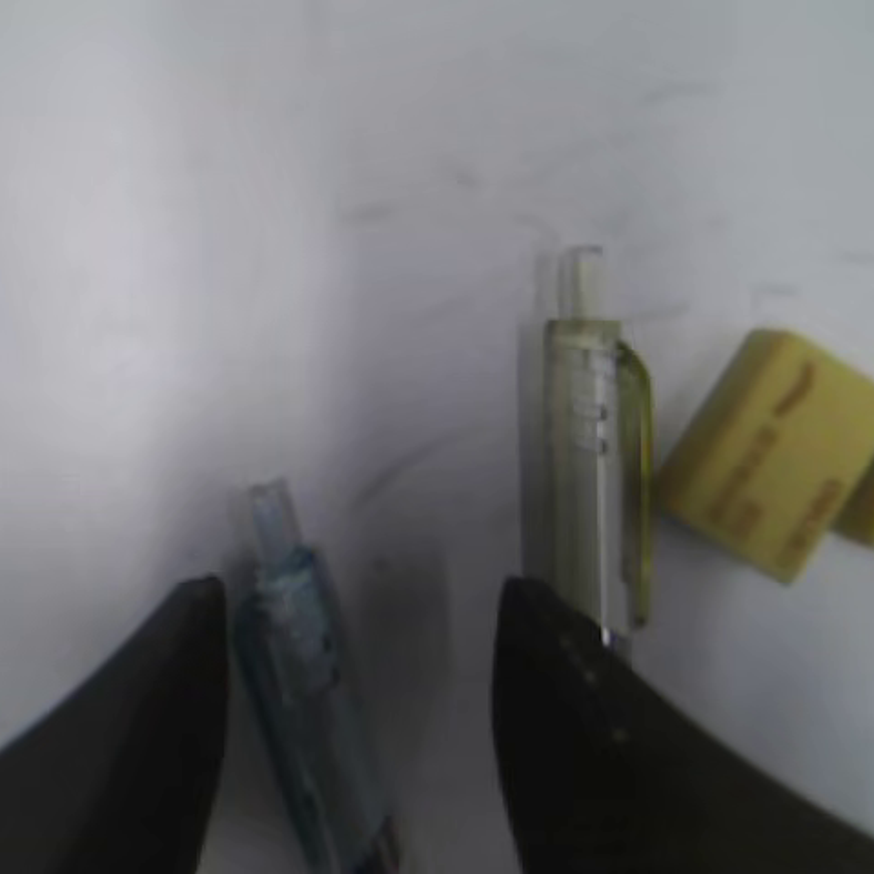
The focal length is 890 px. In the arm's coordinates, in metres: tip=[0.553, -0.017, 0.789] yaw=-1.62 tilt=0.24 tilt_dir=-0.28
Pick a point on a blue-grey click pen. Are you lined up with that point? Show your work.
Blue-grey click pen: at (306, 711)
Going straight down, the gripper lands at: (352, 618)
Gap right in the picture ≈ -0.007 m
Gap up in the picture ≈ -0.011 m
Picture right, in the arm's axes = (cos(yaw), sin(yaw)) = (cos(-1.62), sin(-1.62)) = (-0.049, -0.999)
Picture up, in the arm's axes = (-sin(yaw), cos(yaw)) = (0.999, -0.049)
Move = gap right × picture right + gap up × picture up = -0.007 × (-0.049, -0.999) + (-0.011) × (0.999, -0.049) = (-0.011, 0.008) m
Target = tip + move = (0.553, -0.017) + (-0.011, 0.008) = (0.542, -0.009) m
Distance to move = √((-0.011)² + 0.008²) = 0.014 m
Lined up (within 0.02 m)? 0.014 < 0.02, so yes
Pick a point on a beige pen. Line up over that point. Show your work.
Beige pen: at (587, 474)
Going straight down, the gripper lands at: (352, 618)
Gap right in the picture ≈ 0.034 m
Gap up in the picture ≈ 0.024 m
Picture right, in the arm's axes = (cos(yaw), sin(yaw)) = (cos(-1.62), sin(-1.62)) = (-0.049, -0.999)
Picture up, in the arm's axes = (-sin(yaw), cos(yaw)) = (0.999, -0.049)
Move = gap right × picture right + gap up × picture up = 0.034 × (-0.049, -0.999) + 0.024 × (0.999, -0.049) = (0.022, -0.035) m
Target = tip + move = (0.553, -0.017) + (0.022, -0.035) = (0.575, -0.052) m
Distance to move = √(0.022² + (-0.035)²) = 0.041 m
Already lined up (within 0.02 m)? 0.041 ≥ 0.02, so no
